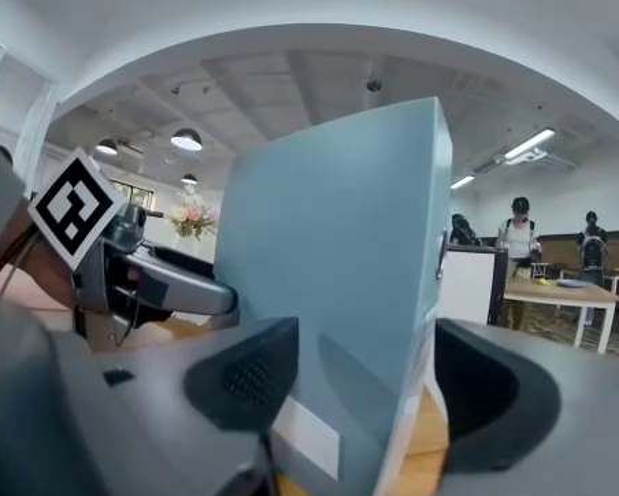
Operator: What's the range from the camera to the spot at (380, 261) in inches? Roughly is fine.
Robot: Roughly 3 in from the viewpoint.
Operator: Is the camera closer to the spot at (185, 215) than to the spot at (404, 44)?
Robot: Yep
Operator: Along the camera's depth axis, how much farther is the spot at (255, 92) than the spot at (462, 263) in inches? Roughly is fine.
Robot: It's 106 in farther away.
Operator: Determine the distance from the spot at (404, 44) to the spot at (185, 215). Measure in inches. Roughly is fine.
Robot: I get 53 in.
